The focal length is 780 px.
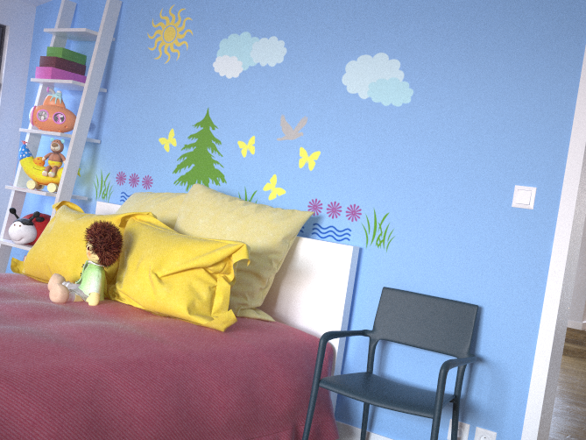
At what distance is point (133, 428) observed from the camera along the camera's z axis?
2.15 metres

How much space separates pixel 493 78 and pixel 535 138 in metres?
0.29

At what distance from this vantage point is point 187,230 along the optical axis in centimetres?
321

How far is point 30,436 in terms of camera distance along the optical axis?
188 cm

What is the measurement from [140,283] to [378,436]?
1124mm

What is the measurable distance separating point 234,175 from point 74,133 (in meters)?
0.94

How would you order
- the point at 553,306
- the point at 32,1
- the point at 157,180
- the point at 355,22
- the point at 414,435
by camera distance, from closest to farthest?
the point at 553,306
the point at 414,435
the point at 355,22
the point at 157,180
the point at 32,1

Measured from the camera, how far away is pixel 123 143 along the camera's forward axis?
4.03 m

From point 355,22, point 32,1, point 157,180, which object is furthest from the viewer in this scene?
point 32,1

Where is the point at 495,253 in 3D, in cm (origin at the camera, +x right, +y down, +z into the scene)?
(75, 13, 286)

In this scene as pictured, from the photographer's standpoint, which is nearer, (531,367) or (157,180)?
(531,367)

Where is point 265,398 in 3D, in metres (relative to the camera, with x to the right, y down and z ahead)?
(-0.09, 0.61, 2.65)

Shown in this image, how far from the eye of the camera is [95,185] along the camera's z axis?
13.6 ft

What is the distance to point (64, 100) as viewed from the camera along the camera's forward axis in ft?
14.2

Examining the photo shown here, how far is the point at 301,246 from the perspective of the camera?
325 cm

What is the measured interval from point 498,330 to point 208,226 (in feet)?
3.98

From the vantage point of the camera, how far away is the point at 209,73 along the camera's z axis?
3722 millimetres

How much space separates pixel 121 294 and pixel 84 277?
15 cm

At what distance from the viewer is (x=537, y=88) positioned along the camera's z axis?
2809 millimetres

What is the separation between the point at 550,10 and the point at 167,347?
1.79m

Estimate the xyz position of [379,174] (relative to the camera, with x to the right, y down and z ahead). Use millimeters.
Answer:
(353, -183, 3159)

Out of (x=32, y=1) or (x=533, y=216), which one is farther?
(x=32, y=1)

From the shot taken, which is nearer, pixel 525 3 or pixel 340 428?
pixel 525 3
